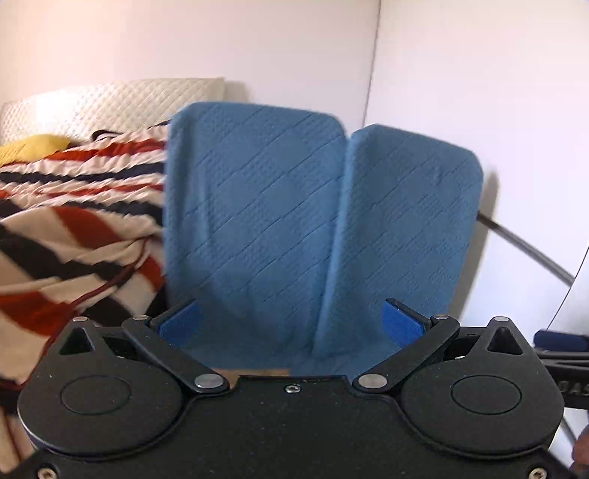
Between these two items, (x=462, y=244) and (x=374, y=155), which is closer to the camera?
(x=374, y=155)

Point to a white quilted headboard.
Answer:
[107, 100]

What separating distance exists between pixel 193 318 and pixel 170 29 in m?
1.54

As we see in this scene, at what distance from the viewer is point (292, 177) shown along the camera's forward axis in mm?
511

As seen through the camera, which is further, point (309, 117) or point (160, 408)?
point (309, 117)

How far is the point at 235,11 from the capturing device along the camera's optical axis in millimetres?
1035

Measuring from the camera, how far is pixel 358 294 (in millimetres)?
566

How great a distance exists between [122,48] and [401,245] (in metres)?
1.61

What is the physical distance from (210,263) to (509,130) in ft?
2.59

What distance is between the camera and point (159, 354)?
7.0 cm

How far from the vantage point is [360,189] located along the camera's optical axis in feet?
1.59

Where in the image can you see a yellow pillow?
(27, 146)

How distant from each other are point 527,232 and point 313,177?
1.710ft

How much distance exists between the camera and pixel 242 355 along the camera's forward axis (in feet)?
1.88

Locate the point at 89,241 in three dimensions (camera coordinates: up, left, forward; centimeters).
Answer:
(-0.7, 45.4, 49.9)

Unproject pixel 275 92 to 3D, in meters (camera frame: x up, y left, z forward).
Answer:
(0.742, 0.096, 1.271)

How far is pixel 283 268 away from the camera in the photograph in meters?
0.57

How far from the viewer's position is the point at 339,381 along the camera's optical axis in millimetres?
62

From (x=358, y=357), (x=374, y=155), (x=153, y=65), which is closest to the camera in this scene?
(x=374, y=155)
